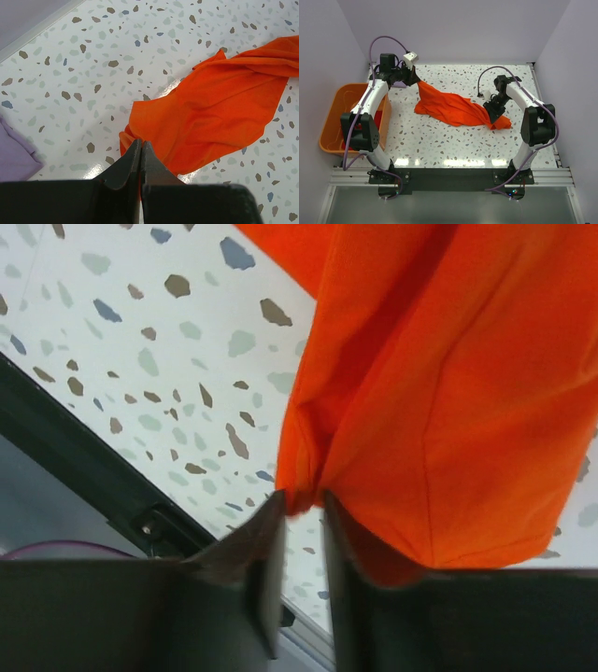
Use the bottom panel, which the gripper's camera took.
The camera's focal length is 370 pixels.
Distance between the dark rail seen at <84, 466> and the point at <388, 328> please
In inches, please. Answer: 13.0 inches
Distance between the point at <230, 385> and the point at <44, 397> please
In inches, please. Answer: 7.4 inches
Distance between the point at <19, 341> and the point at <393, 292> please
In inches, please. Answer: 11.2 inches
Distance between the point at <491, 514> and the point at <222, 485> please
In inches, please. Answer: 7.9 inches
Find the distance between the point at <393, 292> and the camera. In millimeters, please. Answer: 133 millimeters
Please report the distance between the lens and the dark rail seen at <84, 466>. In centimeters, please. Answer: 35.1 centimeters
